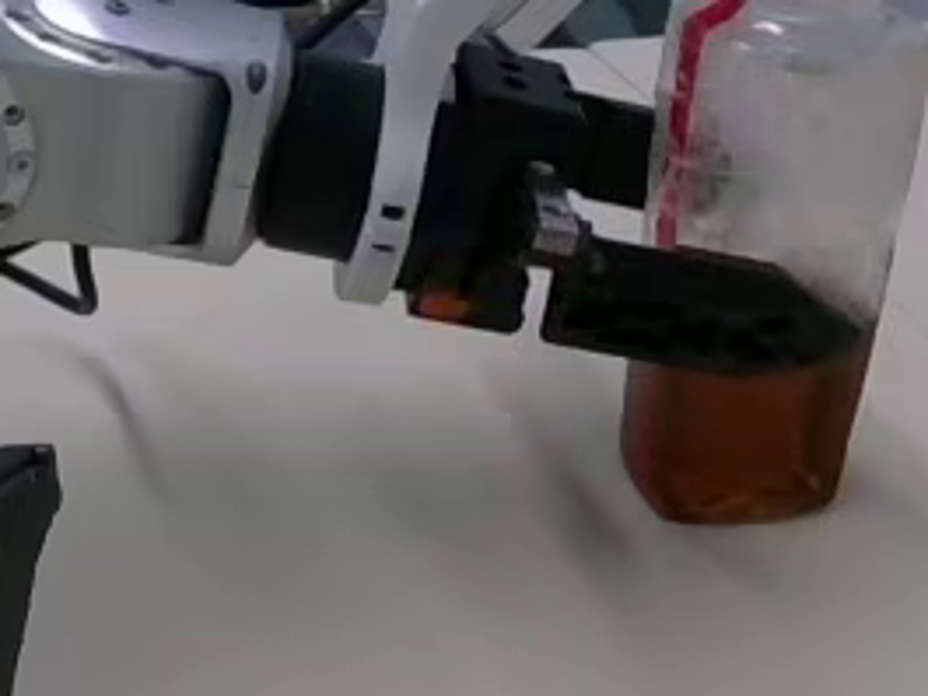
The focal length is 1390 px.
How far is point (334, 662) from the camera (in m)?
0.321
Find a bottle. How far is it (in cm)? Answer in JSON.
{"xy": [793, 92], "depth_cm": 32.2}
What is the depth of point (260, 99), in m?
0.307
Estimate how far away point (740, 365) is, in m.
0.346
